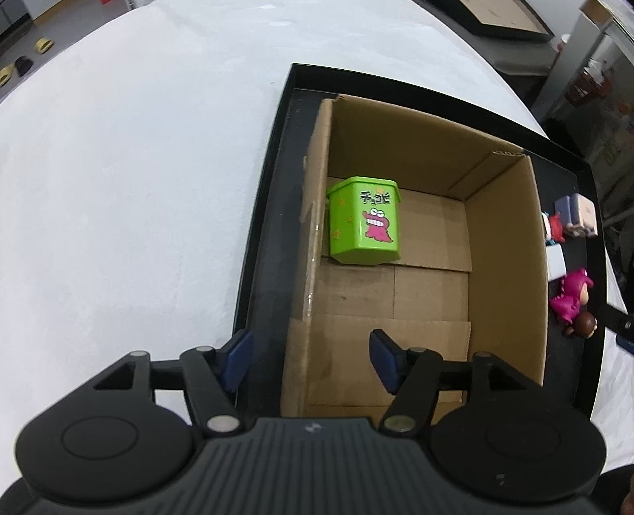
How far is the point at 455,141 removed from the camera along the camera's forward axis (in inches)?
6.91

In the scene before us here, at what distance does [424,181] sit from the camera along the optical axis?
9.21 inches

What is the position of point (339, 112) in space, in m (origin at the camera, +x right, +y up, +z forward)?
(0.014, 0.088, 0.167)

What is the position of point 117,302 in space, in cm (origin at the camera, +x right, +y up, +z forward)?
(-17.1, -3.8, 21.7)

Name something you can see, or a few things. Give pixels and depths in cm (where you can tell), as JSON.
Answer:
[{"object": "white cloth-covered table", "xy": [112, 196], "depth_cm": 24.0}, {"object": "green tin", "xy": [364, 221], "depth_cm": 18.9}, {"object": "open cardboard box", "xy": [506, 253], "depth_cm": 19.5}, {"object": "pink figurine", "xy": [572, 298]}, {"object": "red toy", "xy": [554, 229], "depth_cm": 25.0}, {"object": "pale cube", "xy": [581, 214]}]

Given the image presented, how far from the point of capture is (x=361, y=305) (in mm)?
230

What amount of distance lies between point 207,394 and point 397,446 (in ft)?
0.16

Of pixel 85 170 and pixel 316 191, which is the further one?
pixel 85 170

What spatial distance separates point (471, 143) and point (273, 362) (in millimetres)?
212

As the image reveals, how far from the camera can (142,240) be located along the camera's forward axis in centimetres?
23.3

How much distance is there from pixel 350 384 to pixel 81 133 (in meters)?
0.39

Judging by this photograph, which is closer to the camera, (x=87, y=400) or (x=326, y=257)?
(x=87, y=400)

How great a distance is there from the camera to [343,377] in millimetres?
216

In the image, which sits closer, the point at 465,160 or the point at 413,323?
the point at 465,160

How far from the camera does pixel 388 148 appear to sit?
0.654 ft

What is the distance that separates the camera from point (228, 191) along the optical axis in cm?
25.1

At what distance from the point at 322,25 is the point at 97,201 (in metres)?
0.36

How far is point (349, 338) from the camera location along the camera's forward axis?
223mm
